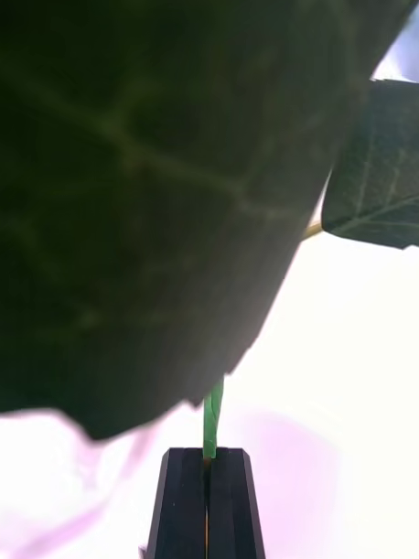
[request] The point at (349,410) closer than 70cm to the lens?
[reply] yes
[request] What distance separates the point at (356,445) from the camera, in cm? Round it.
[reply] Roughly 30cm.
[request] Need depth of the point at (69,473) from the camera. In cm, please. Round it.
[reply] Maybe 29cm.
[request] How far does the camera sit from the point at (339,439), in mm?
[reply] 303mm, roughly.
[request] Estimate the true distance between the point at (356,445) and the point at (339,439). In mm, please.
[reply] Close to 14mm.
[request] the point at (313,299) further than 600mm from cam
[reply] no
